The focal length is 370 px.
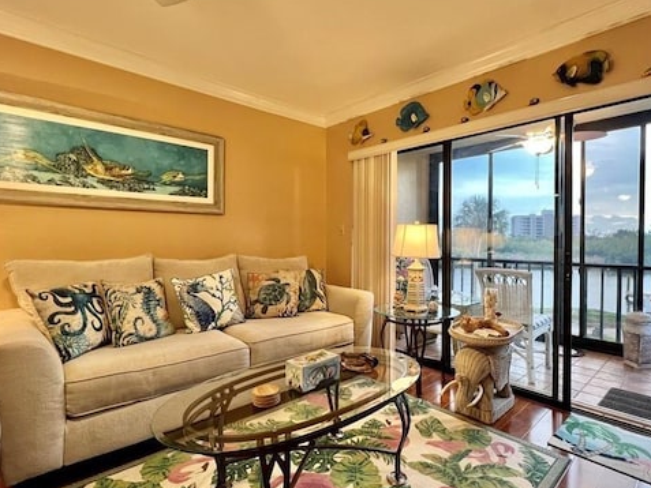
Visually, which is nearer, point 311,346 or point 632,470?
point 632,470

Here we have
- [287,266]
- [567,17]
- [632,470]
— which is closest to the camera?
[632,470]

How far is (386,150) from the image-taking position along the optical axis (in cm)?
325

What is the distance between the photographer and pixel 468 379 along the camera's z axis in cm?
218

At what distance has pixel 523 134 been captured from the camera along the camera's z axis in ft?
8.39

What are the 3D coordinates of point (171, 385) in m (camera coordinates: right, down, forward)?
(-0.81, 0.76, 2.07)

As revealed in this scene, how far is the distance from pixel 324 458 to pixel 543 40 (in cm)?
278

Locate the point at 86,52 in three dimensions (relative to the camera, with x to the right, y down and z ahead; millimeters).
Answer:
(-1564, -1273, 2638)

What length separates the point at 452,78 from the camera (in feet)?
9.01

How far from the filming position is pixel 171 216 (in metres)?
3.06

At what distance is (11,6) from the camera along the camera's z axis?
7.53 feet

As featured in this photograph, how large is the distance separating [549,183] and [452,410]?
66.0 inches

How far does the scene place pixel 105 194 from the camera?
2746 millimetres

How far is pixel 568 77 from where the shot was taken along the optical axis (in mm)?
2091

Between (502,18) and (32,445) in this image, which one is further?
(502,18)

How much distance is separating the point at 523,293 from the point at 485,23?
1.89m

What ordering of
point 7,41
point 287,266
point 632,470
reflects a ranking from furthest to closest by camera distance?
point 287,266, point 7,41, point 632,470

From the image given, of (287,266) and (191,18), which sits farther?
(287,266)

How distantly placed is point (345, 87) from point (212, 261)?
1.86 m

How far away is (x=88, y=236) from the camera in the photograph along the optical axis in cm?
270

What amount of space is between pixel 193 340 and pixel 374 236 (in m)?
1.81

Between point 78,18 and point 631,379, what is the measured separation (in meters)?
4.63

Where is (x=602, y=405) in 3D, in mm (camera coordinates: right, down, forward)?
(1900, 1108, 2296)
